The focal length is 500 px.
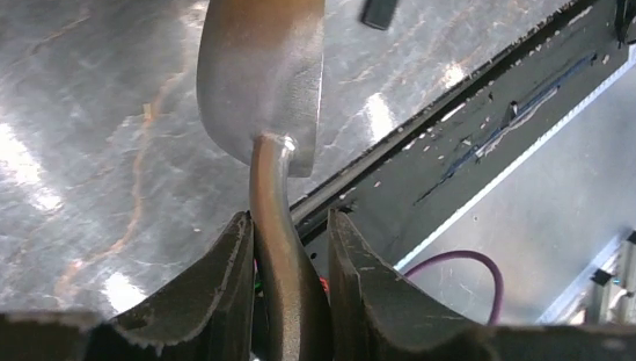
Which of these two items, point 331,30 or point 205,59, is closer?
point 205,59

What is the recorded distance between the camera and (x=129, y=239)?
309 mm

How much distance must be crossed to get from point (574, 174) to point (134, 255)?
1.893 ft

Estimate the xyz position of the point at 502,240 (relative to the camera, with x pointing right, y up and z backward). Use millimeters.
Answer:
(220, -72, -611)

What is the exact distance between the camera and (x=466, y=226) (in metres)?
0.549

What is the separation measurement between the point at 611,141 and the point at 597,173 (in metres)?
0.048

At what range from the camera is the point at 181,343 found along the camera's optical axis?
55mm

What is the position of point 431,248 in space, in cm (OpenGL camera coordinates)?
(11.6, -7.0, -52.4)

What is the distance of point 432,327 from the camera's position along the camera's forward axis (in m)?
0.072

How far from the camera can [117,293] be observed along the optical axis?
320mm

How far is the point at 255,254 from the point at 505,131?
44.5 cm

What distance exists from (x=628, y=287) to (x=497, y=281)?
1.513ft

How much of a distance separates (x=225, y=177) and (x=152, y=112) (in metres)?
0.071

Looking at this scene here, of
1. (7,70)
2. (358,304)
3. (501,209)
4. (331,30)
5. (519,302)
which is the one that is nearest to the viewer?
(358,304)

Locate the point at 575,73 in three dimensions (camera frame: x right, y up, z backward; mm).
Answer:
(288, 120, -566)

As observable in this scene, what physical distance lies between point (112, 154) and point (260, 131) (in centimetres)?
16.5

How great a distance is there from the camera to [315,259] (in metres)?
0.405

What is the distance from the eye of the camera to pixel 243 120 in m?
0.151

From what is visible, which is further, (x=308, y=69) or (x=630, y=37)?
(x=630, y=37)

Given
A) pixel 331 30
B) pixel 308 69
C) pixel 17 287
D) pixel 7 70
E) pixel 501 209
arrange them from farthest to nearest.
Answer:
pixel 501 209, pixel 331 30, pixel 17 287, pixel 7 70, pixel 308 69

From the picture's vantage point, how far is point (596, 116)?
2.102 feet

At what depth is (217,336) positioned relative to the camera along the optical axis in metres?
0.071

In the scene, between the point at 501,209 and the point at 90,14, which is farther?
the point at 501,209
